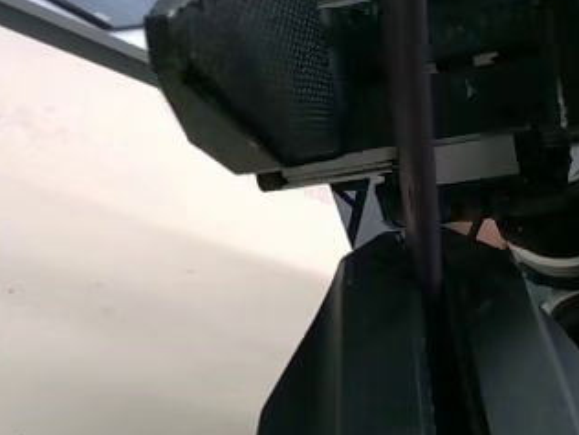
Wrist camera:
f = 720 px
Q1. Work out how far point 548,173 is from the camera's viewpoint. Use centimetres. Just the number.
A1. 12.9

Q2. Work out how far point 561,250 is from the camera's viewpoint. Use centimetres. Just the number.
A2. 28.2

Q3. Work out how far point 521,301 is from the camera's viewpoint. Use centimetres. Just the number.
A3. 7.2

